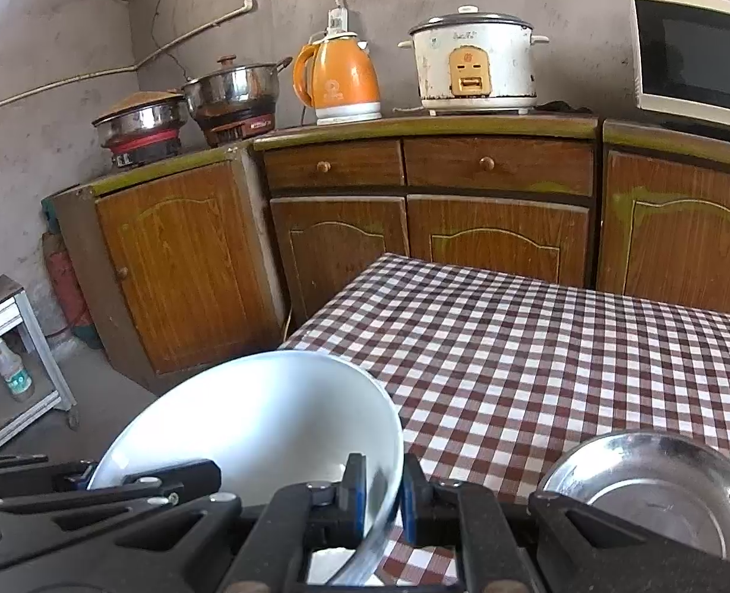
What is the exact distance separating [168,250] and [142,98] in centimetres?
54.9

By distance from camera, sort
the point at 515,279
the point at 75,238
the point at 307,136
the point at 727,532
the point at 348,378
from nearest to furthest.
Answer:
the point at 348,378 < the point at 727,532 < the point at 515,279 < the point at 307,136 < the point at 75,238

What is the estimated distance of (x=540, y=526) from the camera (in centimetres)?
7.3

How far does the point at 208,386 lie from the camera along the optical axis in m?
0.175

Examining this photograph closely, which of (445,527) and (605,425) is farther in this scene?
(605,425)

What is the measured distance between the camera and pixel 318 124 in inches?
41.50

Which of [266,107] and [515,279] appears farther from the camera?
[266,107]

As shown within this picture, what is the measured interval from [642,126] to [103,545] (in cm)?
86.0

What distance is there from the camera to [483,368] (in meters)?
0.488

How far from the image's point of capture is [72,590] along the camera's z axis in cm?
4.4

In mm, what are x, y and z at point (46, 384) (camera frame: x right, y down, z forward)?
(-1022, 241, 1125)

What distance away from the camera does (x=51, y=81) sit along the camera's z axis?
1.433 m

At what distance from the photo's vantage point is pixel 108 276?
1092mm

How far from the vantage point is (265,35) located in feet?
4.616

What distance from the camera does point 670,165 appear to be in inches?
22.96

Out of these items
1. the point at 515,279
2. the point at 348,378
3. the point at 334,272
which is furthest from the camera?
the point at 334,272

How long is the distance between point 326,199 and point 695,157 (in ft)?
2.504

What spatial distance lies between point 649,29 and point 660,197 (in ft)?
1.038

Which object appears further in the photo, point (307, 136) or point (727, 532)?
point (307, 136)

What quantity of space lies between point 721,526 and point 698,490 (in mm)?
42

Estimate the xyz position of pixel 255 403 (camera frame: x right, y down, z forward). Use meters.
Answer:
(-0.046, 0.044, 0.177)

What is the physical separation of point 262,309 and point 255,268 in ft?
0.403

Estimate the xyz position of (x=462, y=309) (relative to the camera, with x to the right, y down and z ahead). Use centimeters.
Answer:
(13.7, 1.7, 61.4)
